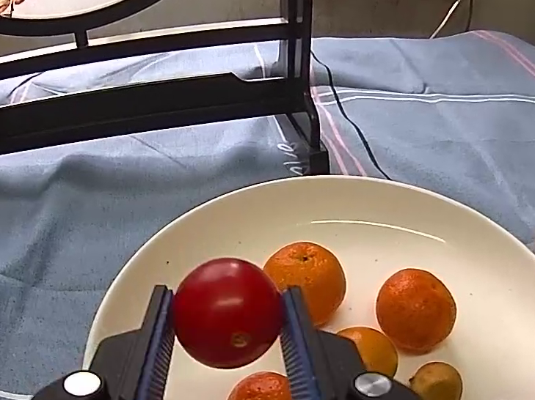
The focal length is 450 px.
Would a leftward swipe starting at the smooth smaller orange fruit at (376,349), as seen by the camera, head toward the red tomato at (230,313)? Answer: Yes.
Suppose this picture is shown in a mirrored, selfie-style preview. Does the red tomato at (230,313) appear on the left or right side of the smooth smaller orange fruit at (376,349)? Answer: Right.
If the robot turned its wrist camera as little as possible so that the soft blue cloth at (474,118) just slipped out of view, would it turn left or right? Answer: Left.
